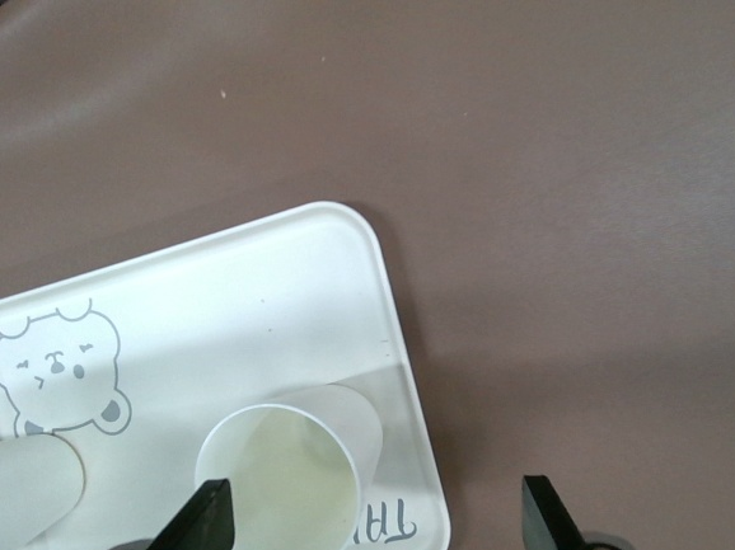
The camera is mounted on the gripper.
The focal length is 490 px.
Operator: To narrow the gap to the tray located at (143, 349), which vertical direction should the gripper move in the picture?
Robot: Up.
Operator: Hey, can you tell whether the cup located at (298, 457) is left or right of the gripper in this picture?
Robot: Left.
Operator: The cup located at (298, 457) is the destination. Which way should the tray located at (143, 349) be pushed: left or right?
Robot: Right.
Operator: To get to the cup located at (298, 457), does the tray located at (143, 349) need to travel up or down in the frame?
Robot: Down.
